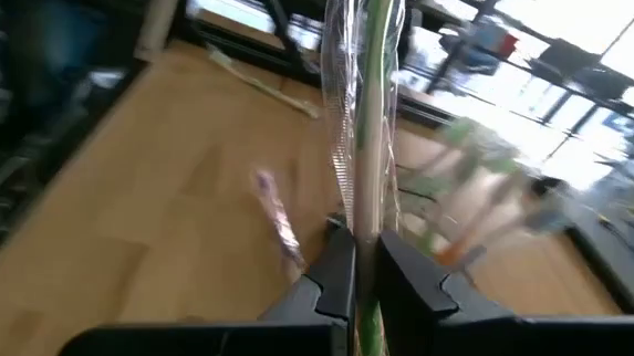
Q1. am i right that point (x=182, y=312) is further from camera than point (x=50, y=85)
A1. no

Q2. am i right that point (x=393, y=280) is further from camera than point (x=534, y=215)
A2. no

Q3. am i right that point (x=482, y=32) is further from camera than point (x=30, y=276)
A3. yes

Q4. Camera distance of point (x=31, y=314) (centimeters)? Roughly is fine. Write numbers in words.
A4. twenty-four centimetres

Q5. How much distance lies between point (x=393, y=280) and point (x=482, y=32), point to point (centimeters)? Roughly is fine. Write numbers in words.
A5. two hundred fifty-four centimetres

